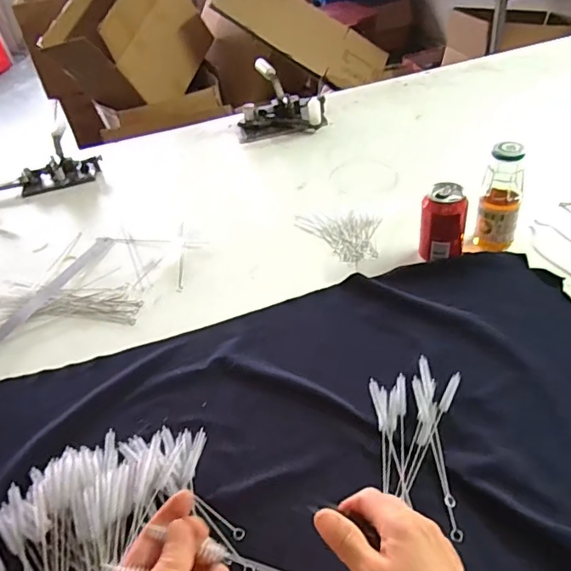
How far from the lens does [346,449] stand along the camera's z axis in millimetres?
554

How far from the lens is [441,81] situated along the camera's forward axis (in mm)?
1237

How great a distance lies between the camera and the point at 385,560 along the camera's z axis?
325 mm

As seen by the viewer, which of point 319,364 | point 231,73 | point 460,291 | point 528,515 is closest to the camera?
point 528,515

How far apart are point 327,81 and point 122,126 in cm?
76.0

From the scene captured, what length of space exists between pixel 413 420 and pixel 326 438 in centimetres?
10.0

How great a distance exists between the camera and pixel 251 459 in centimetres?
55.4

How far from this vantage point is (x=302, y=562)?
0.480 metres

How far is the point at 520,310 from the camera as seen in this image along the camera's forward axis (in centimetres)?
67.4

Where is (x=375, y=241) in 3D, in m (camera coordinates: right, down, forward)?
(0.144, -0.071, 0.806)

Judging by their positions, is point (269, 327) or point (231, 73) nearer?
point (269, 327)

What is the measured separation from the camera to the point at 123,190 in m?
1.072

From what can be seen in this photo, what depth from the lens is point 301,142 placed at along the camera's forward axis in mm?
1105

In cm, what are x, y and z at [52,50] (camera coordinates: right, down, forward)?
(-78.4, -79.0, 168.2)

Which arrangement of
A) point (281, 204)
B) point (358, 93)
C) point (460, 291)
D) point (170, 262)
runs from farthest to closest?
1. point (358, 93)
2. point (281, 204)
3. point (170, 262)
4. point (460, 291)

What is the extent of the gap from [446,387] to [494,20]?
5.254 ft

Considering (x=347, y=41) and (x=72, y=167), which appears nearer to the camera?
(x=72, y=167)

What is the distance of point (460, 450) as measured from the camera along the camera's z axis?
20.94 inches

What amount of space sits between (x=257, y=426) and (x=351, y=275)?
27.9cm

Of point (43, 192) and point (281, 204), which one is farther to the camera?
point (43, 192)

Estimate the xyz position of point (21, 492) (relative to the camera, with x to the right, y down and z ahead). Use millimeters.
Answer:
(-282, 221, 534)

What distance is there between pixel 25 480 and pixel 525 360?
1.964 ft

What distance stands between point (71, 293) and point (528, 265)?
695mm
